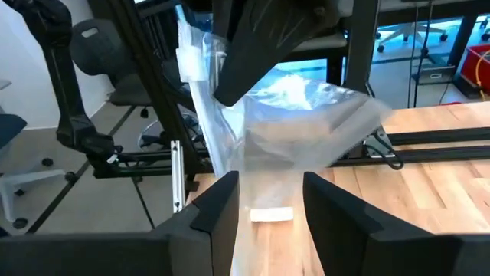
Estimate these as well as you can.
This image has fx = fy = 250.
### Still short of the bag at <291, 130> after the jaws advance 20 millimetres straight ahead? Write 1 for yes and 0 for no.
1

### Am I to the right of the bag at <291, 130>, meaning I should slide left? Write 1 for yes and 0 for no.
0

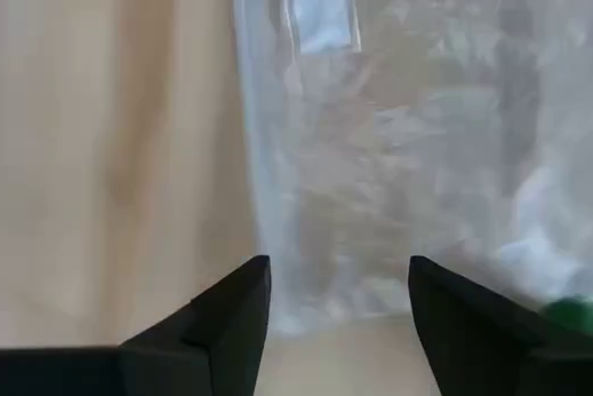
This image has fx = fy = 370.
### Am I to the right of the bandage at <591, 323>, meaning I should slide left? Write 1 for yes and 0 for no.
0

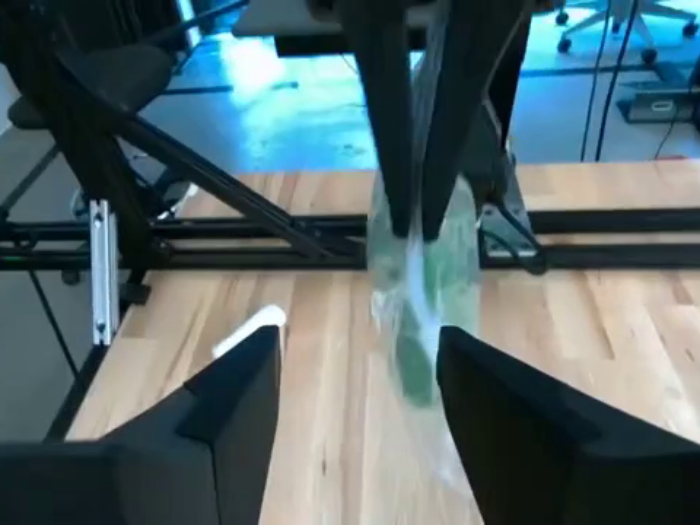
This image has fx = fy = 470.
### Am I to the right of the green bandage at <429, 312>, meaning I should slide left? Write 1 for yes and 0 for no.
0

